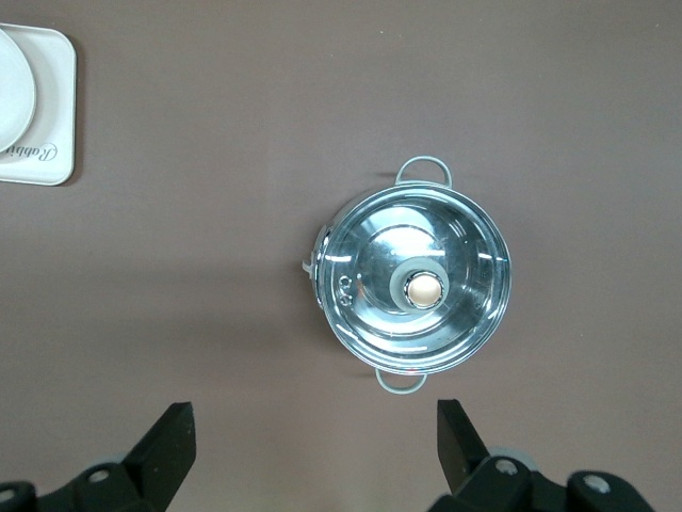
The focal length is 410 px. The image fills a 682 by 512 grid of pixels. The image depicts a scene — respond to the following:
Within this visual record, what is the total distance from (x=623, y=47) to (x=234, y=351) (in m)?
0.760

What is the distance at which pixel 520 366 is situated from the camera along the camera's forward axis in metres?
0.671

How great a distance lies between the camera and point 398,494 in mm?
689

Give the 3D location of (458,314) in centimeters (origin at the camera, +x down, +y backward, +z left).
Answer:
(7.9, -57.8, -16.1)

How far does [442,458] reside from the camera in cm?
14.1

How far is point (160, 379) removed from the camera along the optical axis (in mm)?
655

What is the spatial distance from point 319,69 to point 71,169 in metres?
0.399

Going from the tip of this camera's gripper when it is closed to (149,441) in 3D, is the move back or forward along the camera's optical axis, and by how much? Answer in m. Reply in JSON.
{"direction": "back", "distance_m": 0.044}

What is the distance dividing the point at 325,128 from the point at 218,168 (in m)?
0.172

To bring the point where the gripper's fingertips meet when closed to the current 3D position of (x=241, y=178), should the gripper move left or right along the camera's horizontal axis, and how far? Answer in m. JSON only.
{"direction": "left", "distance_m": 0.144}

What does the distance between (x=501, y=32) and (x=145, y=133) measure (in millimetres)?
555

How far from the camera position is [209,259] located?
2.093 feet

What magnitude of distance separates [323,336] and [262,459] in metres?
0.230

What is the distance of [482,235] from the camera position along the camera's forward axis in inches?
21.19

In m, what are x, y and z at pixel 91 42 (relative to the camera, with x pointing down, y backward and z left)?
(-0.316, -0.598, 0.370)

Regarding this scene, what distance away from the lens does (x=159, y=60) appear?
604 millimetres

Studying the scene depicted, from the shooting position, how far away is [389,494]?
0.688m

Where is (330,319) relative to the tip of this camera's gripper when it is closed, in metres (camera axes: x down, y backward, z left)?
(0.018, -0.359, 0.005)

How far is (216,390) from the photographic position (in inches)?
25.99

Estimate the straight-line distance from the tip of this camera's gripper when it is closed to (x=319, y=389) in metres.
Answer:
0.525

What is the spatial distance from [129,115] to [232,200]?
196 mm

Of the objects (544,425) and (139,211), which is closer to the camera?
(139,211)

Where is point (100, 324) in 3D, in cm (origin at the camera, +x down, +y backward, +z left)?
(10.5, -64.3, 38.2)

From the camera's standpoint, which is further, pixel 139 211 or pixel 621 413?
pixel 621 413

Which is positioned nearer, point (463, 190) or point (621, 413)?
point (463, 190)
